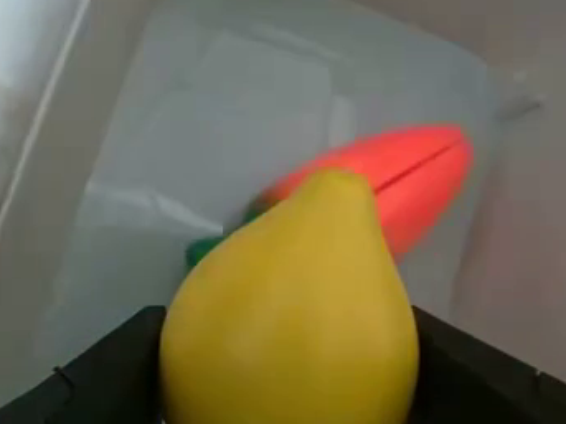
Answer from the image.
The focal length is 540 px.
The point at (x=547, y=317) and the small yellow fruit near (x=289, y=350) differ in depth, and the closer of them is the small yellow fruit near (x=289, y=350).
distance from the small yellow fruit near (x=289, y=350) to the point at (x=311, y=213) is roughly 2.0 cm
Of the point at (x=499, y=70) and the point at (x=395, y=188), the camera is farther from the point at (x=499, y=70).
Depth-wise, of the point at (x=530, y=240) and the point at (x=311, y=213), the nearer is the point at (x=311, y=213).
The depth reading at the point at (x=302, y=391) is 7.1 cm.
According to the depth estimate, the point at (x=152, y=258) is 15.7 cm from the camera.
